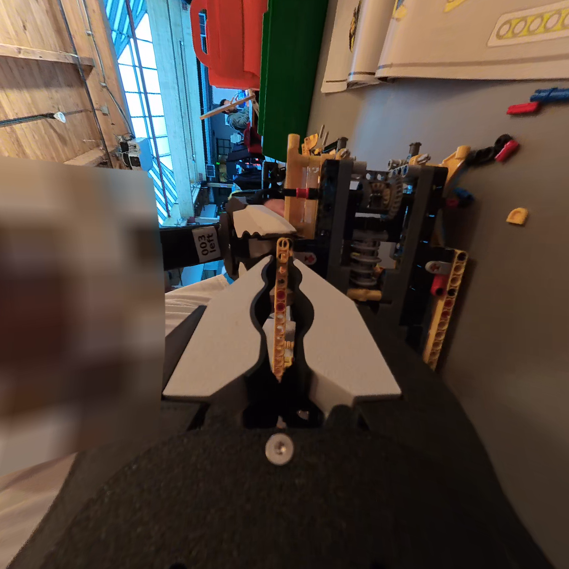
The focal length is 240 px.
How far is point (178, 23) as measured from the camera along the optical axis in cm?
482.8

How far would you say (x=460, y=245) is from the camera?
166mm

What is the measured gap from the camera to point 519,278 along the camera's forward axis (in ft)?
0.429

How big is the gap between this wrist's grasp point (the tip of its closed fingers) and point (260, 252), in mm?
109

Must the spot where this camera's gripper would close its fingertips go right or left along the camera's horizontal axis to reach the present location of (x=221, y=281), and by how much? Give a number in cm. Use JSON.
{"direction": "left", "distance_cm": 15.5}

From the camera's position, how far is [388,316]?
17.5 cm

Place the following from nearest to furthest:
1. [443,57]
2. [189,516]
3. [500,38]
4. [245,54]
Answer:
[189,516] < [500,38] < [443,57] < [245,54]

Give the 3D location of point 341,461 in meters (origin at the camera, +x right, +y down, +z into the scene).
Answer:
(0.011, 0.035, 0.048)

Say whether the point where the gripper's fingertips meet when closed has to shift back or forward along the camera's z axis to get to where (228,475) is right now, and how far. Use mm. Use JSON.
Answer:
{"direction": "back", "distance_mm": 106}

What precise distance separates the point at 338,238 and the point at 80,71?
17.555 feet

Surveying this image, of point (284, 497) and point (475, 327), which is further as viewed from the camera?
point (475, 327)

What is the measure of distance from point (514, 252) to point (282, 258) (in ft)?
0.427

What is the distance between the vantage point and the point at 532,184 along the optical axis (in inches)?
4.91

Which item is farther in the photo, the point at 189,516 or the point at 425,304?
the point at 425,304

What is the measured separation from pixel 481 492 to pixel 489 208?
0.159 meters

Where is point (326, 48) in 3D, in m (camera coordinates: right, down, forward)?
(0.077, -0.437, 0.441)

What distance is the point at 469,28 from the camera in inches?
5.82

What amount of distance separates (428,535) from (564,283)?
13.7 cm

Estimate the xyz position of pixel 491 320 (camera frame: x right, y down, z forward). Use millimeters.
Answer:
(125, 22, 144)

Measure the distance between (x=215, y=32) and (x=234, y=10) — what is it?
9.0 cm

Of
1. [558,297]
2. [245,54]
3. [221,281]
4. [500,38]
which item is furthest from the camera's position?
[245,54]

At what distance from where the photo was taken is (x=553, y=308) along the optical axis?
0.116 metres

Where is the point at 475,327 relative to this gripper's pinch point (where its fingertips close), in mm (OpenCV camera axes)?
(125, 43, 2)

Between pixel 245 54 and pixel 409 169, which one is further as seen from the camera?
pixel 245 54

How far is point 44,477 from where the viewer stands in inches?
10.78

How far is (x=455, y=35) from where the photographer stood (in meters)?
0.154

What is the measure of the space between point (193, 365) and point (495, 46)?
9.07 inches
